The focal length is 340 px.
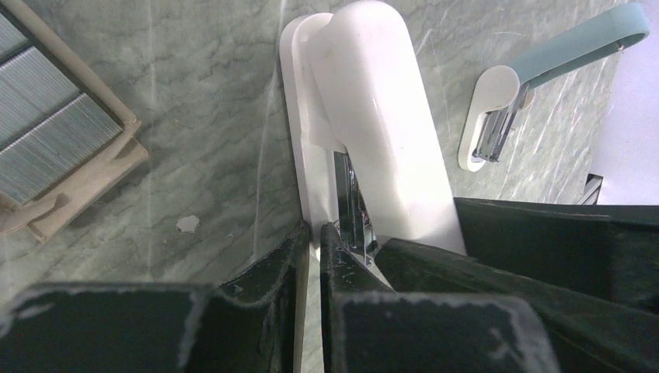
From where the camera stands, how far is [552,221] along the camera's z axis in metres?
0.100

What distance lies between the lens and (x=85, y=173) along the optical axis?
9.2cm

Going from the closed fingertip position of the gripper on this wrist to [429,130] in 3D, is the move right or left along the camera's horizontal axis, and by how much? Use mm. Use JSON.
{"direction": "right", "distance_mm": 38}

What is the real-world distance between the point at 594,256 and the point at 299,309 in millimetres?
87

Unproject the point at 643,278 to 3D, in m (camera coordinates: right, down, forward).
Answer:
(0.084, 0.024, 0.089)

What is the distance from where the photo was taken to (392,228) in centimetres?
10.9

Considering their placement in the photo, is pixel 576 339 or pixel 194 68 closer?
pixel 576 339

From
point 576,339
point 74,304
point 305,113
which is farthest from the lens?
point 305,113

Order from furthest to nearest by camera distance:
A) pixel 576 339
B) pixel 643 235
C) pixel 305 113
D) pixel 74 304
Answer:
pixel 305 113
pixel 643 235
pixel 576 339
pixel 74 304

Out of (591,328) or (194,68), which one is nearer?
(591,328)

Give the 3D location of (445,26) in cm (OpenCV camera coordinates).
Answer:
(6.1, -8.4, 17.3)

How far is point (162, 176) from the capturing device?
0.110 meters

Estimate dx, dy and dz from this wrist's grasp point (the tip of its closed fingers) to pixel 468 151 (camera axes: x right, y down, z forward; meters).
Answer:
(0.095, -0.041, 0.064)

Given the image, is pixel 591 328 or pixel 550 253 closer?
pixel 591 328

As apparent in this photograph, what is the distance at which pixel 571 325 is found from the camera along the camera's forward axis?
2.49 inches

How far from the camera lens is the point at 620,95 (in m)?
0.439

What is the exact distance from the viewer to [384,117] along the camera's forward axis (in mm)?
98

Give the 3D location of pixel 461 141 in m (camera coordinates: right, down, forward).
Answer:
(0.086, -0.031, 0.216)

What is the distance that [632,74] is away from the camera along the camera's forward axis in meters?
0.421

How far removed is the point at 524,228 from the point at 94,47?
0.448ft

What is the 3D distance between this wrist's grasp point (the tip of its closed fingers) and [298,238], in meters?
0.033

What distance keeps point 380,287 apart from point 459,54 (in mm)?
160

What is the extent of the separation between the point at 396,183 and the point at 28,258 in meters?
0.108

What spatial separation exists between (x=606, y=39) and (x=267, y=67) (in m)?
0.162

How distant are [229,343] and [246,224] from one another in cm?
9.6

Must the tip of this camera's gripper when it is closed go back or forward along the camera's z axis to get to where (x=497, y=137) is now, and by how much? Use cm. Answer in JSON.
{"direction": "forward", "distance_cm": 5.8}

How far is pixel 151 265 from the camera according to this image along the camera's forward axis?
0.116 m
